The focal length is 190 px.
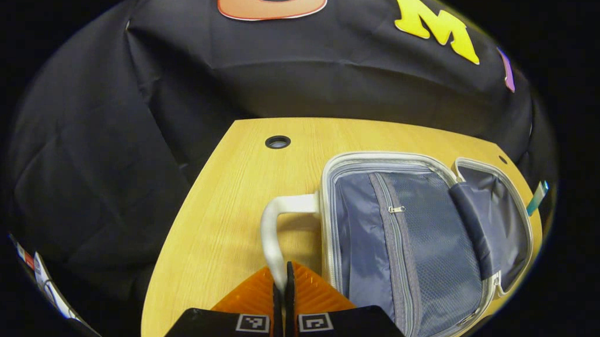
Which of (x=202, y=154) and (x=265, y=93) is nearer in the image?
(x=265, y=93)

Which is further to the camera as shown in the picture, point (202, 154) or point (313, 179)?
point (202, 154)

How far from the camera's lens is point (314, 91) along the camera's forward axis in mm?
419

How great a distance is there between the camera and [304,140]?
372 mm

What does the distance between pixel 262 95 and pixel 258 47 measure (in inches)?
5.68

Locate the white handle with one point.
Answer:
(270, 237)

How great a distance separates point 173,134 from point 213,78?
213 millimetres

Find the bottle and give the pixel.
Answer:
(537,197)

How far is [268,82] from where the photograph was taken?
0.39m

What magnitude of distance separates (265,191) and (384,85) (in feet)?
1.36

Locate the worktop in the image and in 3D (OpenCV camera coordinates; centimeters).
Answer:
[228, 208], at (-9.0, 5.6, 21.5)

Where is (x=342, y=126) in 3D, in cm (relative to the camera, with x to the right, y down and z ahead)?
(10.5, -11.6, 43.2)

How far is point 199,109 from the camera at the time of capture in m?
0.42

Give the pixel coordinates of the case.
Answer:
[415, 248]

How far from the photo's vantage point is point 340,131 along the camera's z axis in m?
0.41

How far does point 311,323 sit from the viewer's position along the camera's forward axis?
51 millimetres

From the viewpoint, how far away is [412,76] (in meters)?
0.36

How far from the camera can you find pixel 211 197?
0.751 ft

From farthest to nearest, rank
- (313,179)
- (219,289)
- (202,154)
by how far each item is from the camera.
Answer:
(202,154), (313,179), (219,289)

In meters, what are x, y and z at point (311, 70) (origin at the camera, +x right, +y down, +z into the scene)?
(0.031, -0.261, 0.378)

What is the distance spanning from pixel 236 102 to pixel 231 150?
7.20 inches
